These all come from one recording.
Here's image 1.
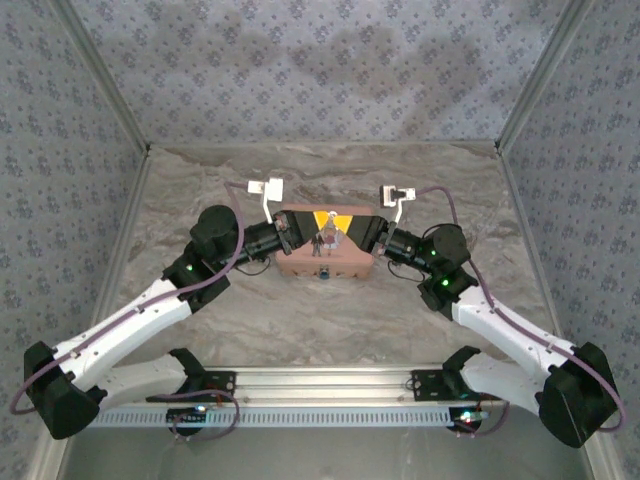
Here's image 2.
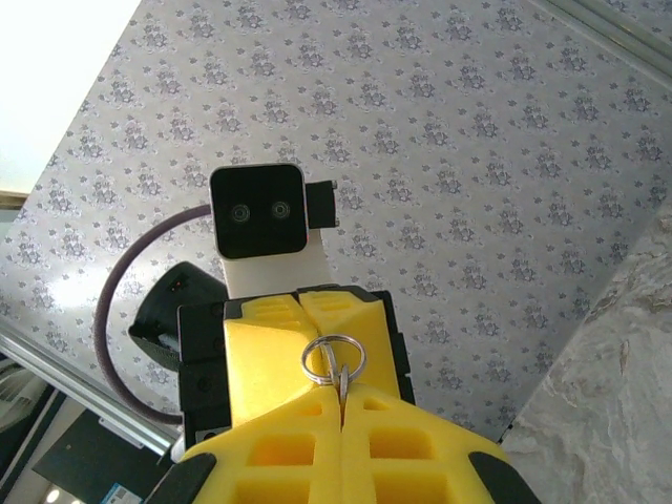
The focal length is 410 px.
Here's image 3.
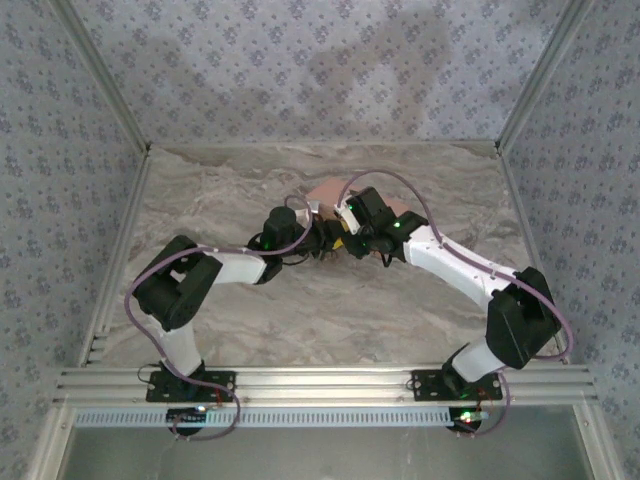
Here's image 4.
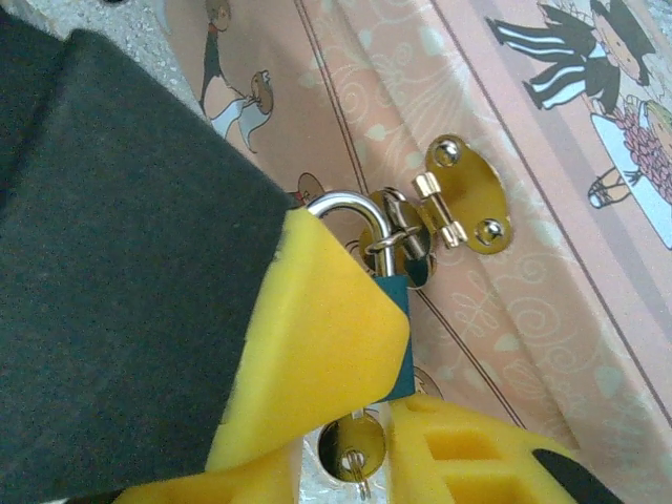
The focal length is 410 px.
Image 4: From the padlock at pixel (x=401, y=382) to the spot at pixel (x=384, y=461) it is 1.9 centimetres.
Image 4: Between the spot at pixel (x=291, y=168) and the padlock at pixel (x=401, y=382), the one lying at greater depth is the spot at pixel (x=291, y=168).
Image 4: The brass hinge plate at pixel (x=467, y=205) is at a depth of 9.0 centimetres.
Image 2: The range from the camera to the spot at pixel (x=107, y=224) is 75.5 centimetres.
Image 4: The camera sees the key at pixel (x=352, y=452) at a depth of 8.0 centimetres.
